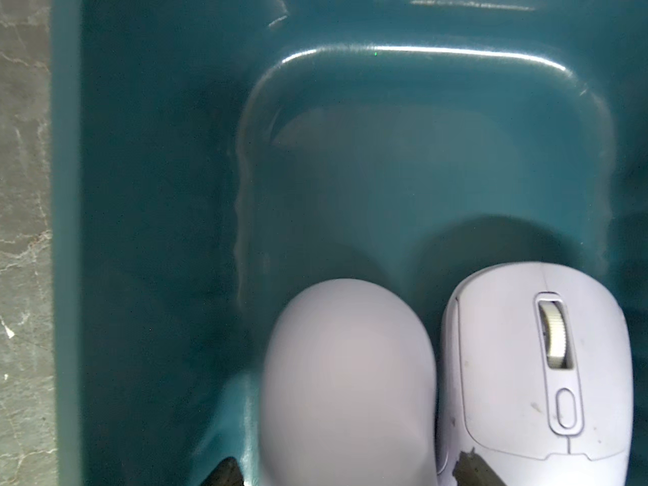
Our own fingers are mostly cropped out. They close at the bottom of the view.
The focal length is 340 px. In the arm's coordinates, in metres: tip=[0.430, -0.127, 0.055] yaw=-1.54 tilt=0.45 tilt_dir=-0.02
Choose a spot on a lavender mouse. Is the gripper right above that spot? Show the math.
Lavender mouse: pixel (347, 398)
Going straight down, the gripper lands at: (350, 481)
Error right in the image ≈ -0.001 m
Error up in the image ≈ 0.022 m
Image right, in the arm's axes = (cos(yaw), sin(yaw)) = (cos(-1.54), sin(-1.54)) = (0.031, -1.000)
Image up, in the arm's axes = (-sin(yaw), cos(yaw)) = (1.000, 0.031)
Move = error right * image right + error up * image up = -0.001 * (0.031, -1.000) + 0.022 * (1.000, 0.031) = (0.022, 0.002) m
Goal = tip + move = (0.430, -0.127) + (0.022, 0.002) = (0.452, -0.125) m
Length of the move = sqrt(0.022^2 + 0.002^2) = 0.022 m
Lined up (within 0.02 m)? 0.022 >= 0.02, so no
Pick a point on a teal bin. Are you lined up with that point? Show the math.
Teal bin: pixel (161, 210)
Going straight down, the gripper lands at: (350, 481)
Error right in the image ≈ -0.050 m
Error up in the image ≈ 0.071 m
Image right, in the arm's axes = (cos(yaw), sin(yaw)) = (cos(-1.54), sin(-1.54)) = (0.031, -1.000)
Image up, in the arm's axes = (-sin(yaw), cos(yaw)) = (1.000, 0.031)
Move = error right * image right + error up * image up = -0.050 * (0.031, -1.000) + 0.071 * (1.000, 0.031) = (0.069, 0.052) m
Goal = tip + move = (0.430, -0.127) + (0.069, 0.052) = (0.499, -0.075) m
Length of the move = sqrt(0.069^2 + 0.052^2) = 0.086 m
Lined up (within 0.02 m)? 0.086 >= 0.02, so no
